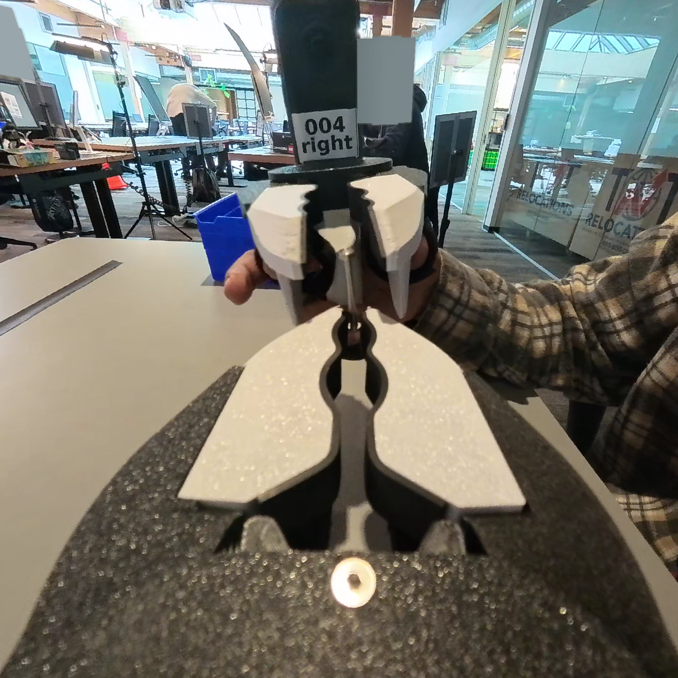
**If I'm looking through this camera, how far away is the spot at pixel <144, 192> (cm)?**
roughly 302.9 cm

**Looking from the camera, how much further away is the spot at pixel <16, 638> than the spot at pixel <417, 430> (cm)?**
roughly 10.0 cm

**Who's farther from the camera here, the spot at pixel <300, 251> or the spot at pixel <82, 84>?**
the spot at pixel <82, 84>

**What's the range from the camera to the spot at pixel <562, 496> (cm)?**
roughly 6.3 cm

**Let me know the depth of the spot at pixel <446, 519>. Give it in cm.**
roughly 6.2 cm

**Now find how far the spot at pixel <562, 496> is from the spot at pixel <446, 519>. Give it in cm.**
roughly 2.2 cm

